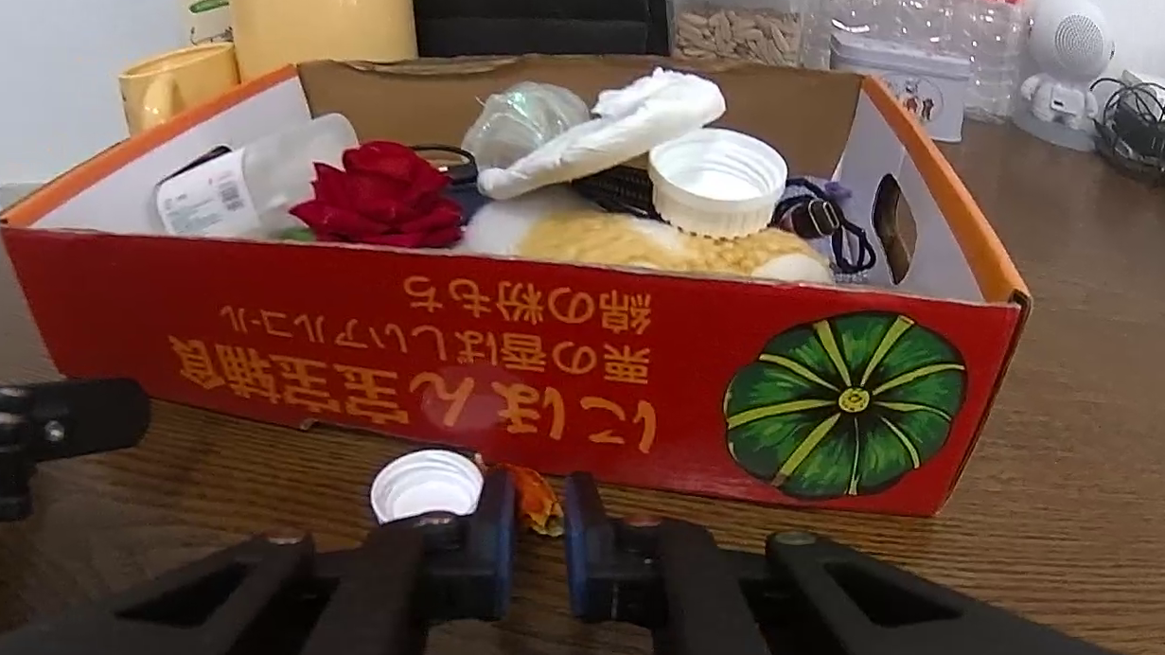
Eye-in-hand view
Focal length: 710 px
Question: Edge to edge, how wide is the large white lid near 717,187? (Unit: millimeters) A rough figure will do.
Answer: around 38 millimetres

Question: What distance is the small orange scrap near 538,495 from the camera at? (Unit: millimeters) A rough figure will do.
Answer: around 178 millimetres

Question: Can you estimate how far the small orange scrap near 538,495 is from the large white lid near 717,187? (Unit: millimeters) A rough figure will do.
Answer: around 96 millimetres

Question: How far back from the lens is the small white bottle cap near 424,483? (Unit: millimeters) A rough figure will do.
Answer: around 181 millimetres

